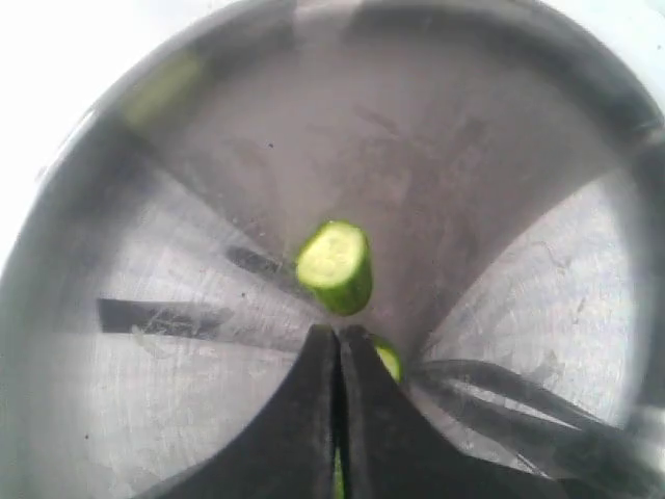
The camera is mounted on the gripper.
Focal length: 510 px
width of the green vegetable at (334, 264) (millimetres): 27
